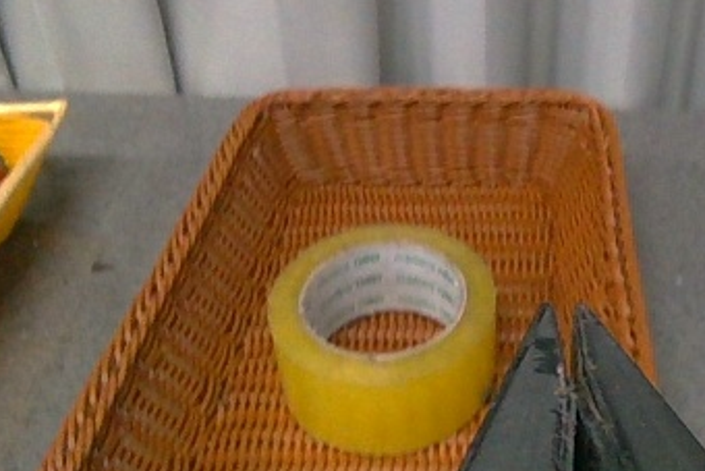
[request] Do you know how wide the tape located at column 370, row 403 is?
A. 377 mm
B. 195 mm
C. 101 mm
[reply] C. 101 mm
